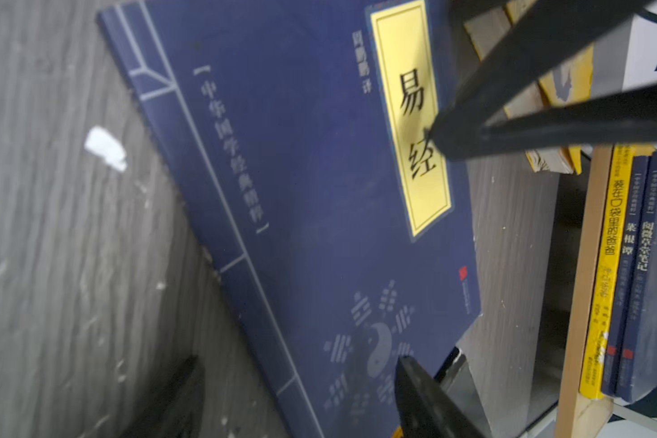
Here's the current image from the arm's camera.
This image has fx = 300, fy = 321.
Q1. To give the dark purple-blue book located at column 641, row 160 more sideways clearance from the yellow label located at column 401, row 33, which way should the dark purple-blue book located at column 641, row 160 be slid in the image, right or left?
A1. right

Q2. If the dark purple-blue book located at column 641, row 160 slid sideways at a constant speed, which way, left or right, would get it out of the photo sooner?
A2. right

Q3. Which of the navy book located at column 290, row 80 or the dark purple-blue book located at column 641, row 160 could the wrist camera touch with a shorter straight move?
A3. the navy book

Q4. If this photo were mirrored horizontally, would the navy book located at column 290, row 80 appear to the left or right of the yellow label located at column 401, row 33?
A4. right

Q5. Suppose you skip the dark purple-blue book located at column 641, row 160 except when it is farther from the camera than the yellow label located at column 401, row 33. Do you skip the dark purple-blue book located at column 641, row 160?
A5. no

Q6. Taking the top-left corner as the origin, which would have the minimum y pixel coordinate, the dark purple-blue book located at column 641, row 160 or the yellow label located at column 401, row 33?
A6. the yellow label

